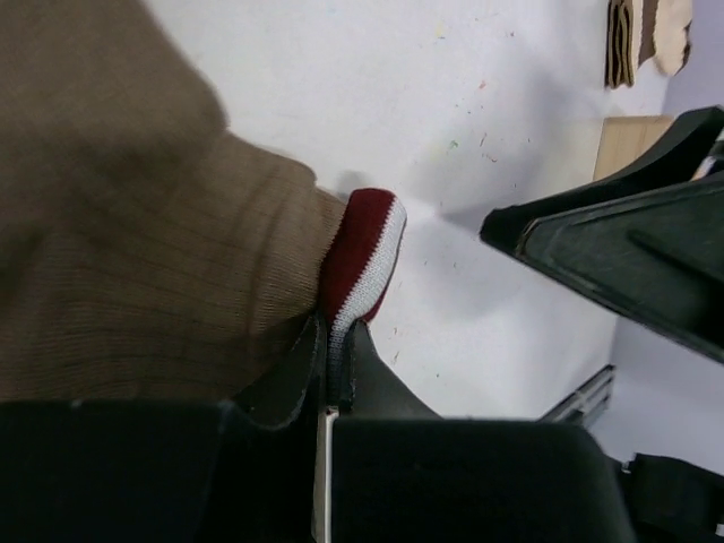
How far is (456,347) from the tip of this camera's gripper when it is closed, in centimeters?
13.4

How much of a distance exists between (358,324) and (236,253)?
4.2 cm

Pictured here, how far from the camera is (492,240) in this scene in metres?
0.192

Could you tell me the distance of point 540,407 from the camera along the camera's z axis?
1.397 ft

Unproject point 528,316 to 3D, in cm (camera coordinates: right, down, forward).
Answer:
(13.3, 3.3, 35.0)

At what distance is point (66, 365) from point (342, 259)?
82 mm

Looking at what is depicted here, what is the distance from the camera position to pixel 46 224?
0.320 feet

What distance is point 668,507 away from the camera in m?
0.353

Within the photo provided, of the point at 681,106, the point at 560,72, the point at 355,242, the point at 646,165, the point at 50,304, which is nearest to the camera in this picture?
the point at 50,304

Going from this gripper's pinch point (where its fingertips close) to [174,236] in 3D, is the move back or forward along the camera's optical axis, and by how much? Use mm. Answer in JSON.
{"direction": "back", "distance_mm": 29}

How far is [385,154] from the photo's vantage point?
0.181m

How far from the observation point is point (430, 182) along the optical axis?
0.210 metres

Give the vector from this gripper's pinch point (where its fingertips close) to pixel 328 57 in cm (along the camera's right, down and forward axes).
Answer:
(-0.5, -9.1, 0.0)

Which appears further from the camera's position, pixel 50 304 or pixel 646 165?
pixel 646 165

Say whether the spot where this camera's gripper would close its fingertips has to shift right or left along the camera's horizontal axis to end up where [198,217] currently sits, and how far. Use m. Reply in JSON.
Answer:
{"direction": "left", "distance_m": 0.040}

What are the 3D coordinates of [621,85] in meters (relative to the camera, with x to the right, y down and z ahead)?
(0.251, -0.182, 0.421)

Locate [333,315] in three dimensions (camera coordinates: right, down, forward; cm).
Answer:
(-0.9, 1.3, 14.2)

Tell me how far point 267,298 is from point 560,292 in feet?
1.102

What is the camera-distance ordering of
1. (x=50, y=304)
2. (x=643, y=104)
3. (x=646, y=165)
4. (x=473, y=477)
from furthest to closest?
(x=643, y=104) → (x=646, y=165) → (x=50, y=304) → (x=473, y=477)

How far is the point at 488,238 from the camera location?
19.3cm

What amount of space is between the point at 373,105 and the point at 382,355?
11.0 cm

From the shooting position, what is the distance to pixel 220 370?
137 millimetres

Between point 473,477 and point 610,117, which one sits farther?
point 610,117

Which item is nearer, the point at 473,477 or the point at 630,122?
the point at 473,477

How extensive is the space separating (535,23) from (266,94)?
20.7 centimetres

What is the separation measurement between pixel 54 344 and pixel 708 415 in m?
0.770

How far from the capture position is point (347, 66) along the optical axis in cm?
15.7
